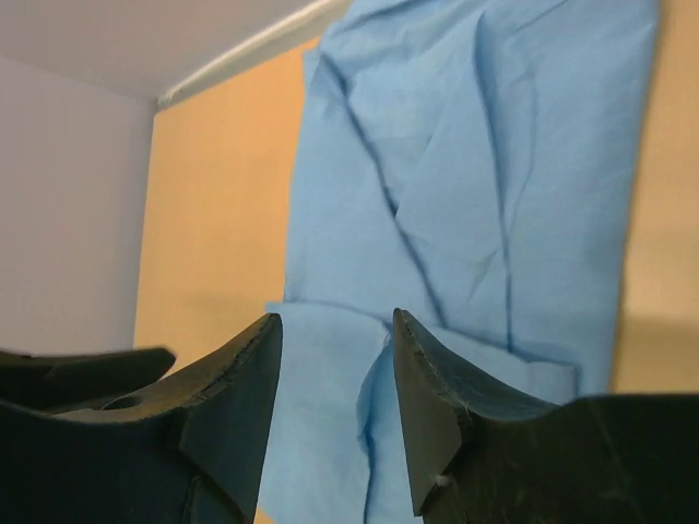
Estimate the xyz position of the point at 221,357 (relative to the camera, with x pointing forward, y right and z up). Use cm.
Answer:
(10.0, -3.0, -2.2)

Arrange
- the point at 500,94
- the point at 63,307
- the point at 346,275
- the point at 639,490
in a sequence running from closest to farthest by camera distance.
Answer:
the point at 639,490 → the point at 500,94 → the point at 346,275 → the point at 63,307

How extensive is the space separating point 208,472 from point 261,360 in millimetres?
44

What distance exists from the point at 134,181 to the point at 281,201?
0.446 metres

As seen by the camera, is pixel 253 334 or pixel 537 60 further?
pixel 537 60

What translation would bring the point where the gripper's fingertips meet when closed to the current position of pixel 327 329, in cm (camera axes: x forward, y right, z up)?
(18.8, -1.4, -3.1)

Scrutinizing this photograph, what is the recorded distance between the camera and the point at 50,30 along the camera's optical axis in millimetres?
506

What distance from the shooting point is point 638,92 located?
0.202 meters

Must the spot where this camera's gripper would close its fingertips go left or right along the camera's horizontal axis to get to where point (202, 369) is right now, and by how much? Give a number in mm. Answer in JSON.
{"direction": "left", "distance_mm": 27}

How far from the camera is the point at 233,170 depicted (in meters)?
0.498

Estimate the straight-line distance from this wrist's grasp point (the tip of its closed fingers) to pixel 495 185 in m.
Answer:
0.146

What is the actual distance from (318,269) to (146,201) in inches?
19.21

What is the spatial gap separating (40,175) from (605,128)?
74.5 centimetres

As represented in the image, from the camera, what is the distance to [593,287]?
211 mm

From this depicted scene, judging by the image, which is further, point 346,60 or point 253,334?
point 346,60

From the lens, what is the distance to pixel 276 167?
43.1 centimetres

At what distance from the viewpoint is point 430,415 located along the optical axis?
0.271 ft

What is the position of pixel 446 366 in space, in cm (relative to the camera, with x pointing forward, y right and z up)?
(9.3, 2.0, -2.2)

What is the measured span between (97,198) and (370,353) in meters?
0.612

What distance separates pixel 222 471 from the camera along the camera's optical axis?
0.083 metres

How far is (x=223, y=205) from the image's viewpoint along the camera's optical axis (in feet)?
1.674

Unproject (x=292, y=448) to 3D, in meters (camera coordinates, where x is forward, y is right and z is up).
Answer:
(0.369, -0.051, -0.157)

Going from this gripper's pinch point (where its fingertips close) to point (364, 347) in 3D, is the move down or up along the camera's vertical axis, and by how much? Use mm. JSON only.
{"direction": "down", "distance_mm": 40}

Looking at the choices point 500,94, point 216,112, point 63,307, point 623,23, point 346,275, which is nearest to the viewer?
point 623,23

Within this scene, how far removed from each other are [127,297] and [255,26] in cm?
51.5

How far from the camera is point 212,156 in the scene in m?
0.539

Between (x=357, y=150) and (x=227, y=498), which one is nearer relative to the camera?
(x=227, y=498)
